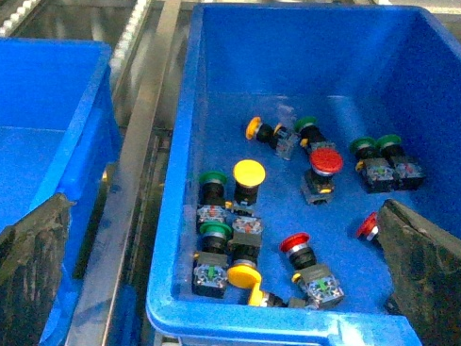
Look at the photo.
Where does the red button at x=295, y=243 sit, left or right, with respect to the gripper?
I'd say right.
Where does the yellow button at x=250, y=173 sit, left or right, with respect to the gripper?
I'd say right.
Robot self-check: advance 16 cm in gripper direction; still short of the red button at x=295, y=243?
yep
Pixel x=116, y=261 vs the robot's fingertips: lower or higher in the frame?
Pixel x=116, y=261 is lower in the frame.
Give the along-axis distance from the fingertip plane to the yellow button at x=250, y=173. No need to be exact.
About 28 cm, forward only.
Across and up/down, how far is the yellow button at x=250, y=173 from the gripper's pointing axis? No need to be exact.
The gripper should go 6 cm right and 20 cm down.
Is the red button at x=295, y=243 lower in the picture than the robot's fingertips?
Yep.
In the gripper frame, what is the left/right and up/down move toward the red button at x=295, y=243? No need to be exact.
To line the gripper up with the red button at x=295, y=243 in its own frame, it should move 11 cm right and 26 cm down.
